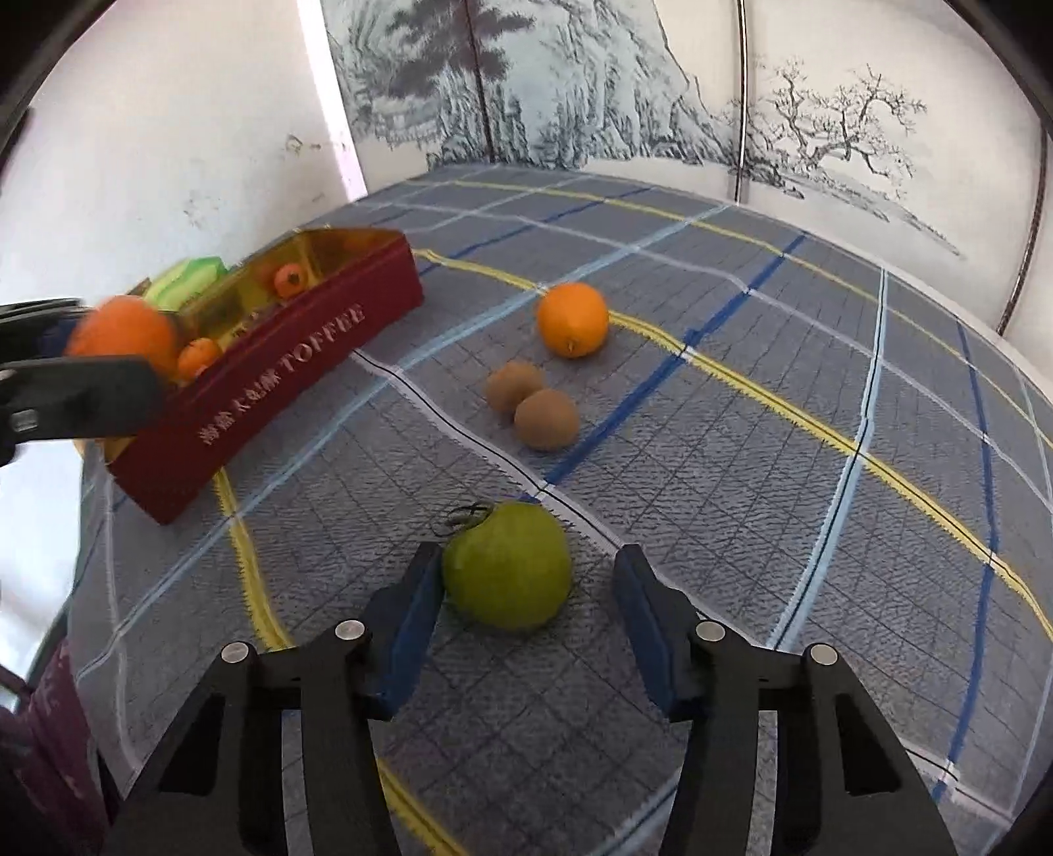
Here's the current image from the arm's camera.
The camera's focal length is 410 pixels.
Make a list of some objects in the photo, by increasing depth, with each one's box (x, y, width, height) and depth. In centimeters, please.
1. light green object: [442, 501, 130, 130]; 10.2 cm
2. brown longan fruit: [515, 388, 65, 64]; 15.3 cm
3. brown longan fruit: [484, 360, 61, 57]; 16.5 cm
4. red toffee box: [107, 228, 316, 296]; 21.2 cm

